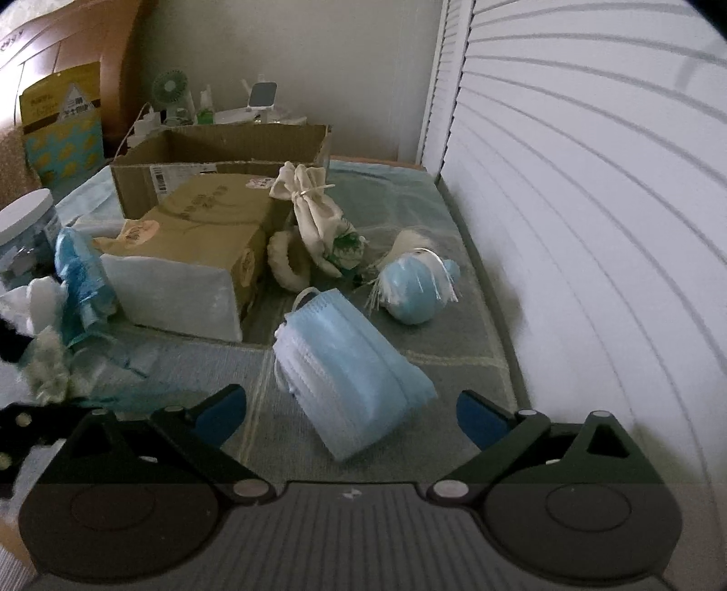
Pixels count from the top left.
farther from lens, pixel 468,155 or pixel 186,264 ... Pixel 468,155.
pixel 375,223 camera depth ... 31.5 centimetres.
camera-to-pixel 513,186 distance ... 24.8 centimetres.
